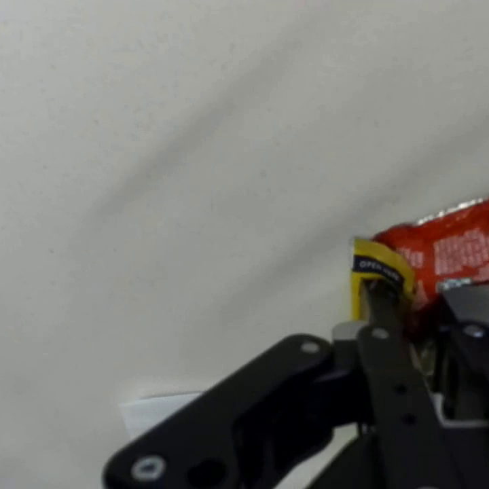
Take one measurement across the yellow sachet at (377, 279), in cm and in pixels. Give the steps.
True size ≈ 2.1 cm
Endpoints: (350, 279), (414, 279)
Apparent size = 414 - 350 = 64 px
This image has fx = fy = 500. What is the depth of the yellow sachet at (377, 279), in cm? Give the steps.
Depth = focal length · true size / apparent size = 500 · 2.1 / 64 = 16.4 cm
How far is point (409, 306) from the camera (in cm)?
15.7
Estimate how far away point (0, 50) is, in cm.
14.8
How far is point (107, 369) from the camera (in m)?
0.197
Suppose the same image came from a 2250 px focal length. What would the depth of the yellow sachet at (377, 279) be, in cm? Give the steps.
Depth = focal length · true size / apparent size = 2250 · 2.1 / 64 = 73.8 cm
